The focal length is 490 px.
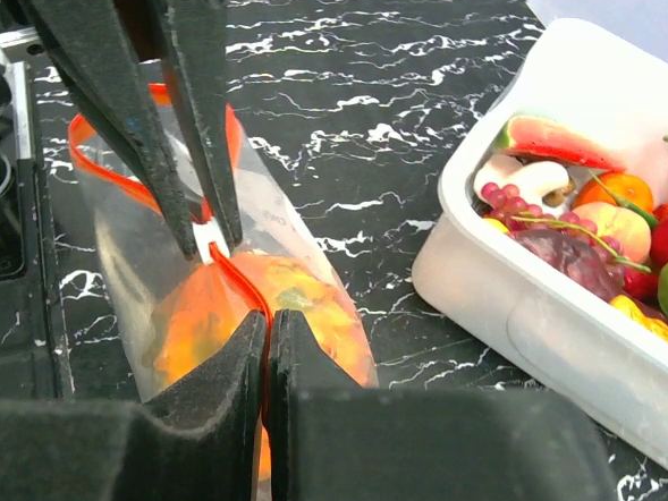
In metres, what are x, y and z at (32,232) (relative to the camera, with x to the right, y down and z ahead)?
(-0.264, -0.015, 0.410)

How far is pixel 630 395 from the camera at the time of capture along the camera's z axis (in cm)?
37.2

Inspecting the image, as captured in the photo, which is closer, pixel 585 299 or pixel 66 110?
pixel 585 299

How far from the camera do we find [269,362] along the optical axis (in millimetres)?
101

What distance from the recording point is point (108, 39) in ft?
0.403

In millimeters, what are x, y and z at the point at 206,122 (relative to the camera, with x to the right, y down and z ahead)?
(-38, -38, 144)

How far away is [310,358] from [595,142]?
0.549 m

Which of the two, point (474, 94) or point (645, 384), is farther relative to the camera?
point (474, 94)

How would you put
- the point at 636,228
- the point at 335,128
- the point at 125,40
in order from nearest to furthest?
1. the point at 125,40
2. the point at 636,228
3. the point at 335,128

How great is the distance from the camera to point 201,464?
0.045m

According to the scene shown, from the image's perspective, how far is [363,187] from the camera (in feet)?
1.714

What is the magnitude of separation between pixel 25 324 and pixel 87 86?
0.319 metres

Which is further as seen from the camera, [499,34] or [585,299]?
[499,34]

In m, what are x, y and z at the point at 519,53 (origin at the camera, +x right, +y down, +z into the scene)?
(0.260, -0.276, 0.714)

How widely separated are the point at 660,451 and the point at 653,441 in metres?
0.015

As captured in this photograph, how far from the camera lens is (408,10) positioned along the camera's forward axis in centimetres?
70.8

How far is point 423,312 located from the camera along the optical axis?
0.461 metres

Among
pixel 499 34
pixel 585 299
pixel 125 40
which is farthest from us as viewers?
pixel 499 34

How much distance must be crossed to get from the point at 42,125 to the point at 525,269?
1.499ft

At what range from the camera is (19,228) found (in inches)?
15.92

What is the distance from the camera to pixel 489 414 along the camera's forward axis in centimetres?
3.4

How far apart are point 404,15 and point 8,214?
564 mm

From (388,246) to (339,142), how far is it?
13.7cm
